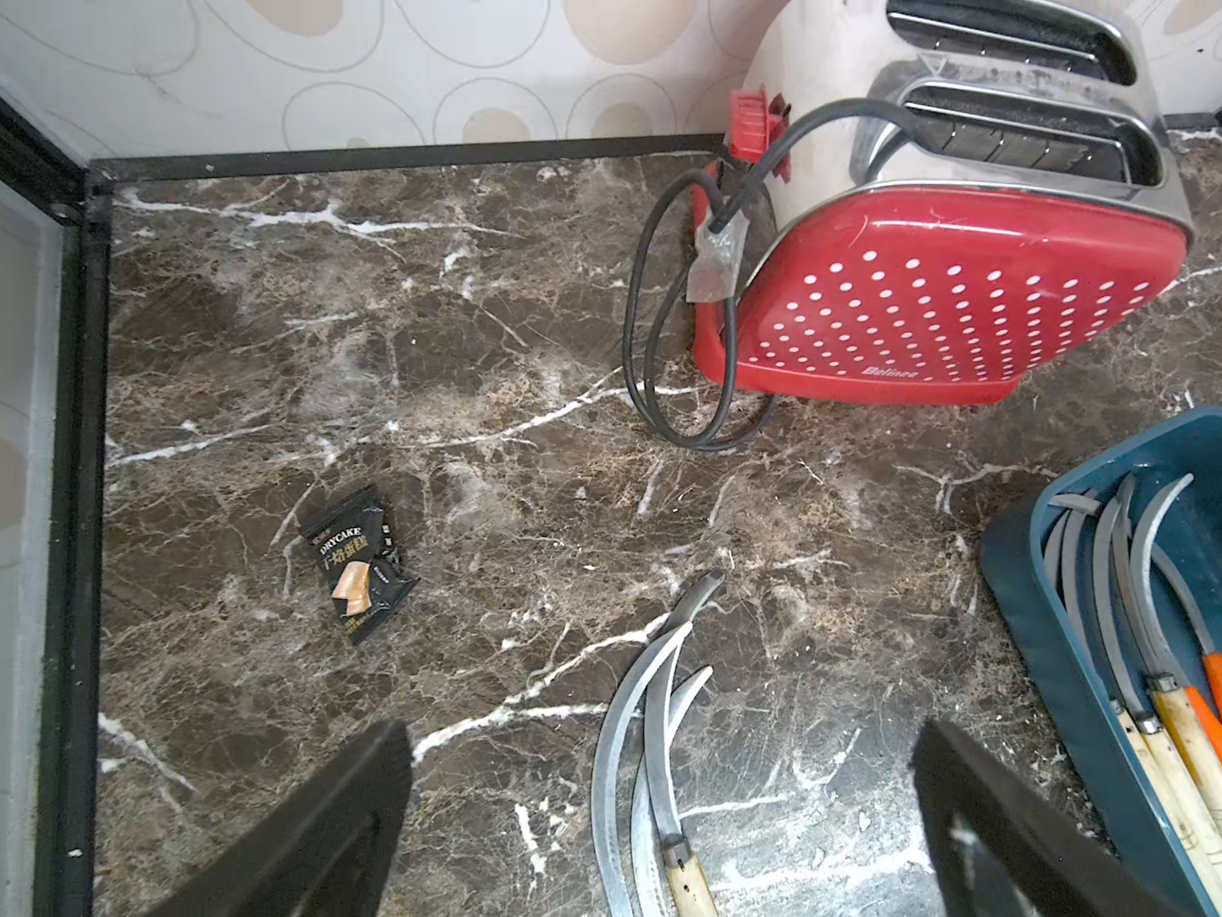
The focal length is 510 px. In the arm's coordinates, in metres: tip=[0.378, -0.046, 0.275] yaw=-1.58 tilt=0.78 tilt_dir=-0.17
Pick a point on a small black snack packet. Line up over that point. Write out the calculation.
Small black snack packet: pixel (351, 539)
Going straight down, the gripper lands at: (602, 659)
Gap right in the picture ≈ -0.160 m
Gap up in the picture ≈ 0.069 m
Picture right, in the arm's axes = (cos(yaw), sin(yaw)) = (cos(-1.58), sin(-1.58)) = (-0.009, -1.000)
Picture up, in the arm's axes = (-sin(yaw), cos(yaw)) = (1.000, -0.009)
Move = gap right · picture right + gap up · picture up = -0.160 · (-0.009, -1.000) + 0.069 · (1.000, -0.009) = (0.070, 0.159) m
Target = tip + move = (0.378, -0.046) + (0.070, 0.159) = (0.448, 0.113) m
Distance to move = √(0.070² + 0.159²) = 0.174 m
Already lined up (within 0.02 m)? 0.174 ≥ 0.02, so no
